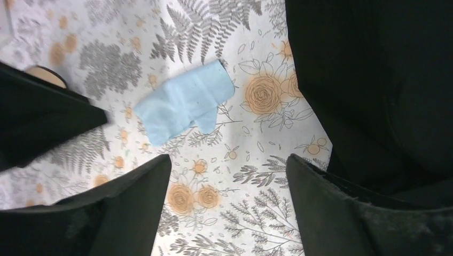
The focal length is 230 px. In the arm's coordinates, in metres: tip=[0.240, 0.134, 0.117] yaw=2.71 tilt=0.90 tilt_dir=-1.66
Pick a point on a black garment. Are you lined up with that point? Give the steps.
Black garment: at (384, 80)
Going straight down, the gripper lands at: (270, 142)
Error right in the picture ≈ 0.100 m
Error up in the picture ≈ 0.056 m
Picture right, in the arm's axes = (cos(yaw), sin(yaw)) = (cos(2.71), sin(2.71)) = (-0.908, 0.418)
Picture up, in the arm's axes = (-sin(yaw), cos(yaw)) = (-0.418, -0.908)
Move = error right × picture right + error up × picture up = 0.100 × (-0.908, 0.418) + 0.056 × (-0.418, -0.908) = (-0.114, -0.009) m
Target = tip + move = (0.240, 0.134) + (-0.114, -0.009) = (0.126, 0.125) m
Distance to move = √((-0.114)² + (-0.009)²) = 0.114 m
Lined up (within 0.02 m)? 0.114 ≥ 0.02, so no
